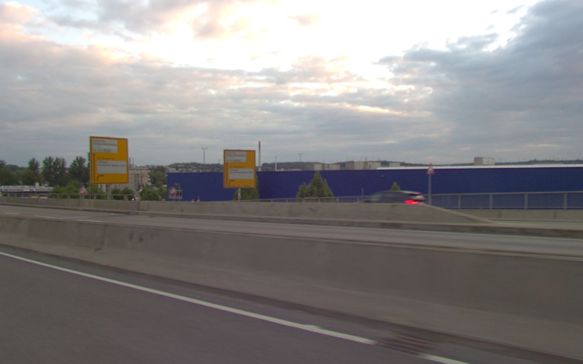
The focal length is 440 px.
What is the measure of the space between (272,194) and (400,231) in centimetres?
5879

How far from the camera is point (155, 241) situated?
9004 mm

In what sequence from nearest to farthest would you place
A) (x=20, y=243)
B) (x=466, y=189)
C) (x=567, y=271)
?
(x=567, y=271) → (x=20, y=243) → (x=466, y=189)

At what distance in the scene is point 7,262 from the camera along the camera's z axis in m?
9.94

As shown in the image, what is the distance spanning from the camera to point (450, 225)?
14.2 m

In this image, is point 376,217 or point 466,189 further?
point 466,189

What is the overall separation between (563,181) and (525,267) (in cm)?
5146

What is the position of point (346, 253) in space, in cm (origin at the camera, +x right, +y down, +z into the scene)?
(74, 95, 606)

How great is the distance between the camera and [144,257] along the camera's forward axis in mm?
9097

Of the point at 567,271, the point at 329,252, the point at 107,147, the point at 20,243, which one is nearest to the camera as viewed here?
the point at 567,271

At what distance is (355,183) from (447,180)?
42.8 feet

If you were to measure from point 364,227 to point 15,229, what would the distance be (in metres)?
11.8

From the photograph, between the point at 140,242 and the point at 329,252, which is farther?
the point at 140,242

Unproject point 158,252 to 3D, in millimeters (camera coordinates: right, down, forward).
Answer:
(-2678, 1392, 8862)

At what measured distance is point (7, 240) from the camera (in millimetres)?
13799

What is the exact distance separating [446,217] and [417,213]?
101 centimetres

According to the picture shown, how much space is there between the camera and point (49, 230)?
40.8 ft

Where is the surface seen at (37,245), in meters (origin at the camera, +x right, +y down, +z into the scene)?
(-7.20, 1.73, 12.32)

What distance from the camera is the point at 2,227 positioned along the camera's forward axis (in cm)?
1520

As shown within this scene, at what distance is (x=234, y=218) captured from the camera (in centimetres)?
2033

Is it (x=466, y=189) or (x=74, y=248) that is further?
(x=466, y=189)

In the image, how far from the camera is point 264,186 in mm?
74411

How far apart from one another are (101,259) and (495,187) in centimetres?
5144
